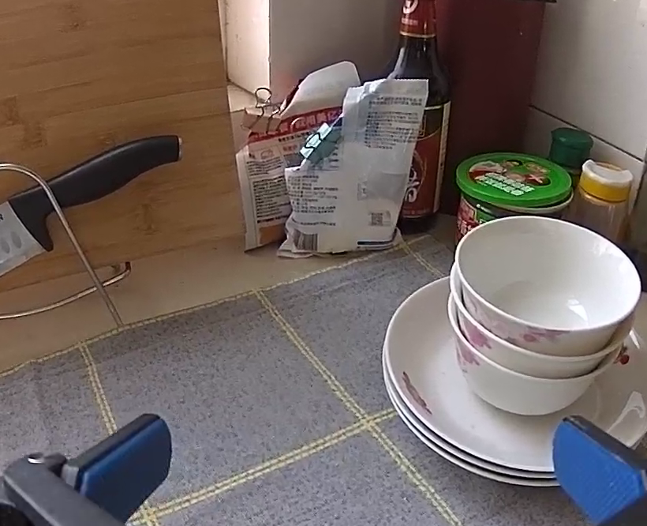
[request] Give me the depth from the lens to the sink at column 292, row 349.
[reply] no sink visible
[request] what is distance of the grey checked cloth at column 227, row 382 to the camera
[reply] 15.4 inches
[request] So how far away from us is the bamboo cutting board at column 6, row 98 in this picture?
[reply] 14.4 inches
